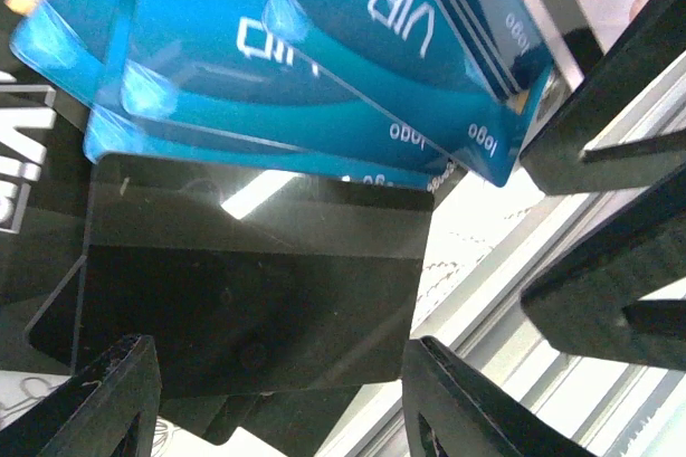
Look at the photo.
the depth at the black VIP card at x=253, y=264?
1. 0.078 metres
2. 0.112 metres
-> 2
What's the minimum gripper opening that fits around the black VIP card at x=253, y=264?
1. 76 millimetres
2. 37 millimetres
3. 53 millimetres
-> 3
